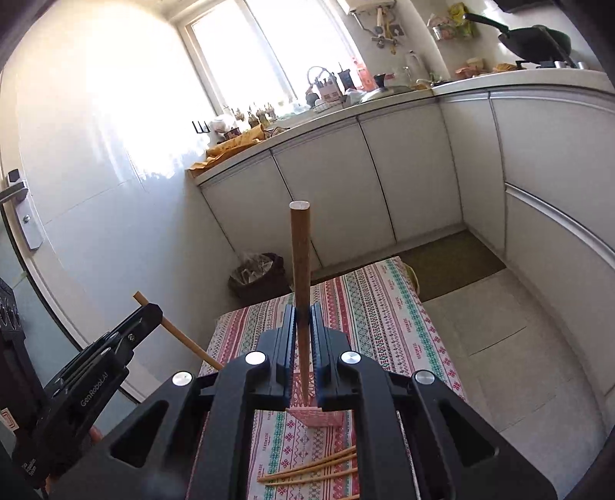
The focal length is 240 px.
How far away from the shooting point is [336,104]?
1185 mm

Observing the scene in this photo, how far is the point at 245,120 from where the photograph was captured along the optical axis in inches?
55.29

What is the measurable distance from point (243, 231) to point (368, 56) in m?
1.379

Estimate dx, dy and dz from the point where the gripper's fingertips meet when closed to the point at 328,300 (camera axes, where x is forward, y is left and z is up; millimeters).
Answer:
(513, -68, -90)

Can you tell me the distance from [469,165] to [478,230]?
32.6 cm

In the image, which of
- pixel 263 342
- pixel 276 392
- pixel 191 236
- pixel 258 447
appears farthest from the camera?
pixel 191 236

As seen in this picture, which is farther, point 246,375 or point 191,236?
point 191,236

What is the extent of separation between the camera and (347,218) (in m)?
1.102

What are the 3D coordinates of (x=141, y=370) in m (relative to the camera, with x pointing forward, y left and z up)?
(0.395, 0.366, -0.264)

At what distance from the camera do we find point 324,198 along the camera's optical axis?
1.059 metres

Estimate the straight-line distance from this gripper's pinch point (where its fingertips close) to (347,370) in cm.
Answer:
6.0

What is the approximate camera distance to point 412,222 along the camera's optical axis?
108.9cm

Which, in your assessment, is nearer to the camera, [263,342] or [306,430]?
[263,342]

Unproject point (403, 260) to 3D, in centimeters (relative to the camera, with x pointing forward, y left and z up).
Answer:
(114.5, -51.4, -3.0)

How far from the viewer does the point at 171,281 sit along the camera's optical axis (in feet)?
2.399

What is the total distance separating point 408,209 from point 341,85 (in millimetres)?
915

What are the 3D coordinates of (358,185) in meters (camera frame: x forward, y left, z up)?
(1.018, -0.246, 0.311)

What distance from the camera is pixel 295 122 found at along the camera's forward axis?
1.365 m

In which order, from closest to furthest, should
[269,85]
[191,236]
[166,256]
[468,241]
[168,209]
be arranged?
[166,256] < [168,209] < [191,236] < [468,241] < [269,85]

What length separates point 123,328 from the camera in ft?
0.404

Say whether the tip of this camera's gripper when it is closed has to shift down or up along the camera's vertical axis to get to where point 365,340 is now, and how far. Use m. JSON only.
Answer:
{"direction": "down", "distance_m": 0.152}

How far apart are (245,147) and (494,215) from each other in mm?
1108

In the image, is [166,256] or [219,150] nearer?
[166,256]

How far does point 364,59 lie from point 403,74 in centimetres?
27.3

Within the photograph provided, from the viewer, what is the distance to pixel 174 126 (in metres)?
0.948

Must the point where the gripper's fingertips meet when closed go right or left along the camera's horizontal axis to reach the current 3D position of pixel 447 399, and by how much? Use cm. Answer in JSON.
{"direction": "right", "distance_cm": 4.2}

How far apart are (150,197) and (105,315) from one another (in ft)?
1.552
